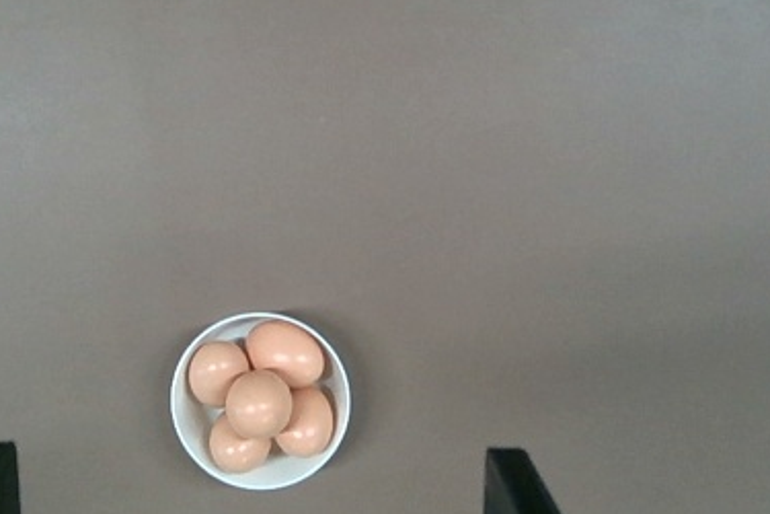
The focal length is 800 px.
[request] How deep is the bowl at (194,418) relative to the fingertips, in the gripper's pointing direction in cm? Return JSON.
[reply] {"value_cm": 35.9}
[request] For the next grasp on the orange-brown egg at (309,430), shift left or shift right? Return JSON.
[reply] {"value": "right"}
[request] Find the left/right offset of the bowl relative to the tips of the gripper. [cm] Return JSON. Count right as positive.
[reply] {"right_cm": -6.5}
